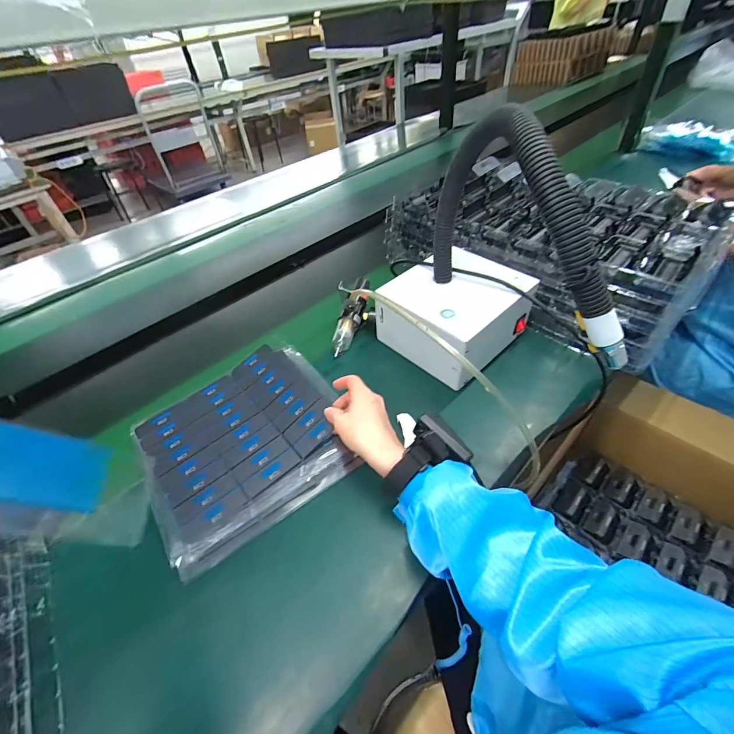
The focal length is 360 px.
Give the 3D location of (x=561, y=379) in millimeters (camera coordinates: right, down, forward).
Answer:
(290, 19, 535)

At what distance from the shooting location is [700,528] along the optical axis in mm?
655

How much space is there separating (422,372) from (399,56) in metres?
1.734

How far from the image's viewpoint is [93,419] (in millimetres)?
582

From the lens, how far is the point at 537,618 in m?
0.286

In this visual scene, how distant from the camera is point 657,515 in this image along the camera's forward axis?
682mm

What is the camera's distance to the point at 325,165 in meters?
2.393

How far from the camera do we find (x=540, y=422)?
48.9 centimetres

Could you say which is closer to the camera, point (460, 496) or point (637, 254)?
point (460, 496)

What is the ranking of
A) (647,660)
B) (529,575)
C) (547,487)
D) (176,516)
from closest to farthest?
(647,660), (529,575), (176,516), (547,487)

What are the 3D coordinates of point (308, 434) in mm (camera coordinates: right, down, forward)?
(-76, 87, 468)

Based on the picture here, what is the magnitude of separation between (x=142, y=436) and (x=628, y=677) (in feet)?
1.803

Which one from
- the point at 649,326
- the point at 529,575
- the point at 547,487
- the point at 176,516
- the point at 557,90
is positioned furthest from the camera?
the point at 557,90

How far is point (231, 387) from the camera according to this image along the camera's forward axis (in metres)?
0.543

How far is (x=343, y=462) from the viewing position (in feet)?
1.503

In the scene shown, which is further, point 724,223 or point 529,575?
point 724,223

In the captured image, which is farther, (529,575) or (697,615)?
(529,575)

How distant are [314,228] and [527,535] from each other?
1012mm

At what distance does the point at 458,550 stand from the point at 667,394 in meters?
0.696

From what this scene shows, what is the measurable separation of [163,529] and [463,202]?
2.361ft

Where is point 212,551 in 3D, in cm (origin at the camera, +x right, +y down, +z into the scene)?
(-16.8, 20.2, 39.4)

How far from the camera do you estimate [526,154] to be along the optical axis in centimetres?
32.0

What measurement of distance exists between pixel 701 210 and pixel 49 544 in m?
1.035
